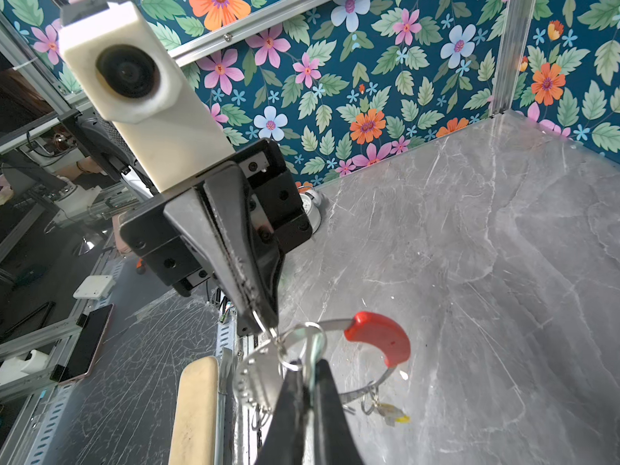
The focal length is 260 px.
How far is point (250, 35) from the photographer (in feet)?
1.755

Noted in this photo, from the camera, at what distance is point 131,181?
357 mm

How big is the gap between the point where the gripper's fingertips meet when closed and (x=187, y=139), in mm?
122

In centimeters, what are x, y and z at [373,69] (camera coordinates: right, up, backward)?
(16.0, 38.6, -65.2)

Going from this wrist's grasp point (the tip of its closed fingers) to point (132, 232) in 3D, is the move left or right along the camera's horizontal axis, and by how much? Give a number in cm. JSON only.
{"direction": "left", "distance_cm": 9.3}

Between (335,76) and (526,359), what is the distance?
25.34 inches

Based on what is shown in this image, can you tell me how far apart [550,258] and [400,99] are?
19.48 inches

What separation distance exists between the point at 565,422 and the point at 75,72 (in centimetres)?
52.6

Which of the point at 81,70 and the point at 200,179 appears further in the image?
the point at 200,179

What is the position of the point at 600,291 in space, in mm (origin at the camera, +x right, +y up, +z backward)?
(428, -82, -392)

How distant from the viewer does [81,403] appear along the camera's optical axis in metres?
0.531

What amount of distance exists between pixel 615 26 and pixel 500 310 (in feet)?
1.730

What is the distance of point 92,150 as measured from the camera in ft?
1.176

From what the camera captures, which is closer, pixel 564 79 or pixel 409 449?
pixel 409 449

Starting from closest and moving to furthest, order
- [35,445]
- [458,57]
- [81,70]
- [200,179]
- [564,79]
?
[81,70] → [200,179] → [35,445] → [564,79] → [458,57]

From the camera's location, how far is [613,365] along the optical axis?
0.339 m

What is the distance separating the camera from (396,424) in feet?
1.201

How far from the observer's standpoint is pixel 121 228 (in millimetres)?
137

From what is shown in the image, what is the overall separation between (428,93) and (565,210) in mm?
421

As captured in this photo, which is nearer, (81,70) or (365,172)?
(81,70)

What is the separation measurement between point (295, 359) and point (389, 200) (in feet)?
1.930

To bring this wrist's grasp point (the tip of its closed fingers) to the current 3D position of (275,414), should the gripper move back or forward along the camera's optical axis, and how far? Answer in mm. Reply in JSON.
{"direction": "back", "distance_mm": 25}

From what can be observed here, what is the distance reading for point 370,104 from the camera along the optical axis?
708mm

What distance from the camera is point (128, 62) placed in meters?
0.103

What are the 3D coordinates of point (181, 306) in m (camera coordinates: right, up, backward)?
(-0.298, -0.162, -0.611)

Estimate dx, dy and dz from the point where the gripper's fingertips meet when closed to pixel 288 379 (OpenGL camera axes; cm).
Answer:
(-0.4, 0.5, 1.4)

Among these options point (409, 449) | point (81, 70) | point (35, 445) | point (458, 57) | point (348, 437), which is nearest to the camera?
point (348, 437)
